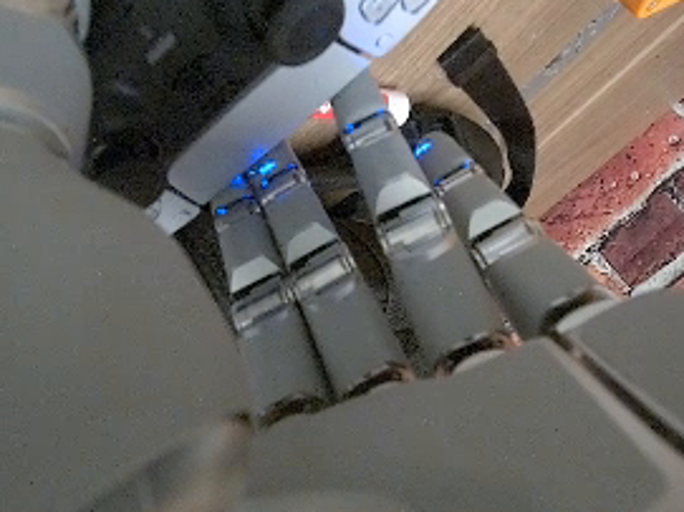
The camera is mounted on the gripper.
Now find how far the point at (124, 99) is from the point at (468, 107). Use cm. Around 29 centimeters, point to point.
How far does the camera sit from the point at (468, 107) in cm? About 37 centimeters from the camera.
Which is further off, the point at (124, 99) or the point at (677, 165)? It would be the point at (677, 165).
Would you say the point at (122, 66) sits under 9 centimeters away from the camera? no
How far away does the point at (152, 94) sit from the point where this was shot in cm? Around 12 centimeters.
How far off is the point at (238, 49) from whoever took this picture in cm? Its depth is about 11 centimeters.
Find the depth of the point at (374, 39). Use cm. It's 12 centimeters away.
